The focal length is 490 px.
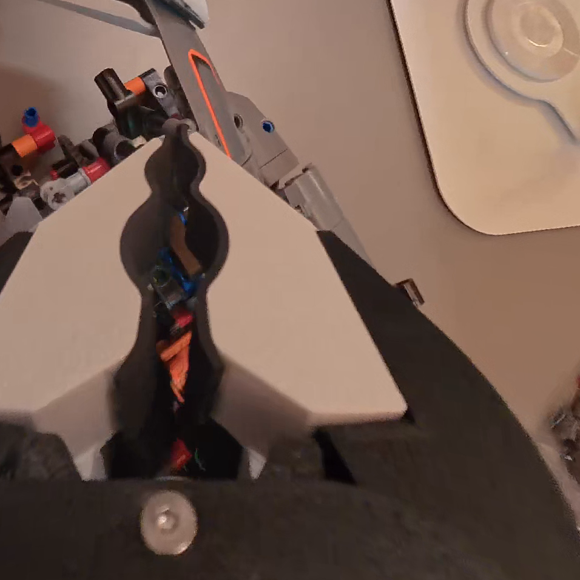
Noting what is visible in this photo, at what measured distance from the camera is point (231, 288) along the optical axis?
8.4 cm

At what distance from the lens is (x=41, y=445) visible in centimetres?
5.9

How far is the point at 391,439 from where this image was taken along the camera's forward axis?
0.071 metres

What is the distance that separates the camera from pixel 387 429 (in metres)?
0.072

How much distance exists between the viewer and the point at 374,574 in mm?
56

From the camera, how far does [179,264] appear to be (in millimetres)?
149

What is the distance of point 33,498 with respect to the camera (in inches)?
2.05

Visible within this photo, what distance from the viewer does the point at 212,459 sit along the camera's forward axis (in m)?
0.186

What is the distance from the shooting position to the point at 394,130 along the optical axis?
26.8cm
